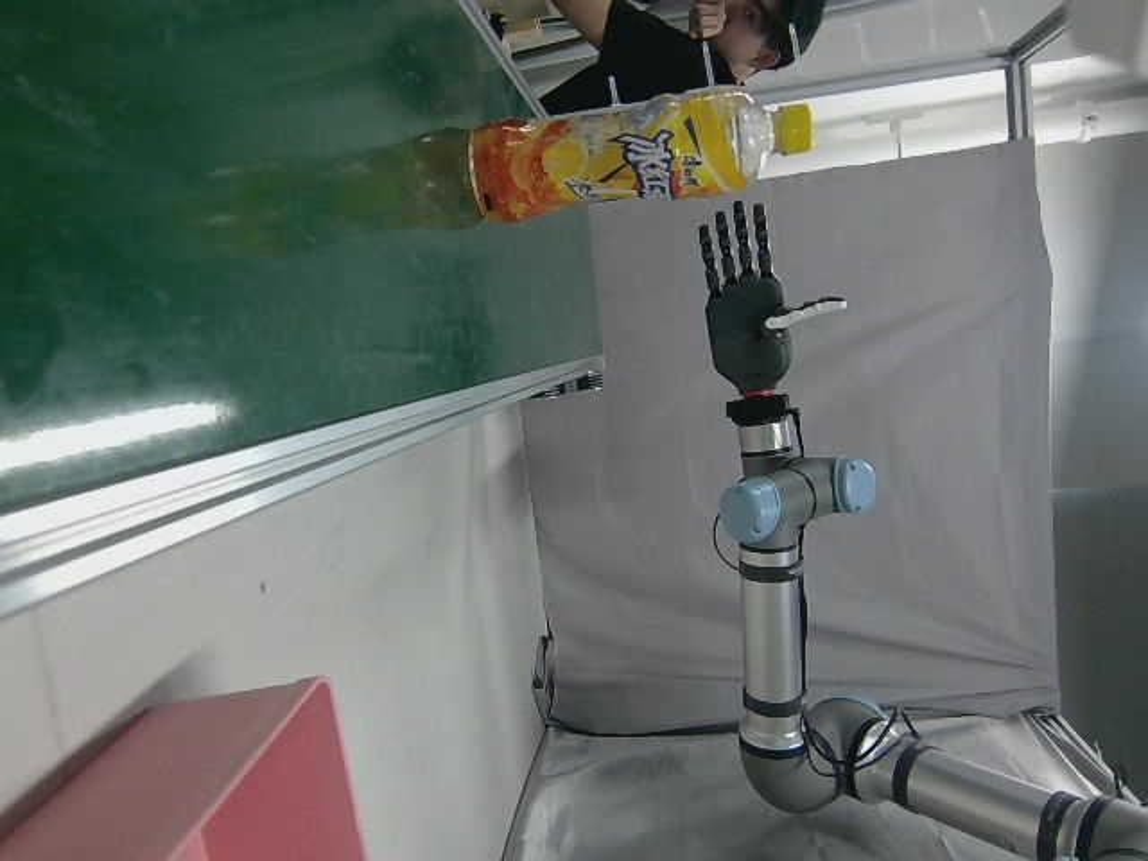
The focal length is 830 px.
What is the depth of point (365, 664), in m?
0.779
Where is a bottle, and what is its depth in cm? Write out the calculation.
Pixel: (700, 142)
Edge pixels: (634, 105), (649, 198)
Apparent size = sqrt((649 - 634)**2 + (198 - 105)**2) = 94 px
Real size ~ 5.8 cm
Distance = focal length * real size / apparent size = 830 * 5.8 / 94 = 51.2 cm
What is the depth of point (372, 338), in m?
0.336
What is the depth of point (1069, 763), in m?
1.331
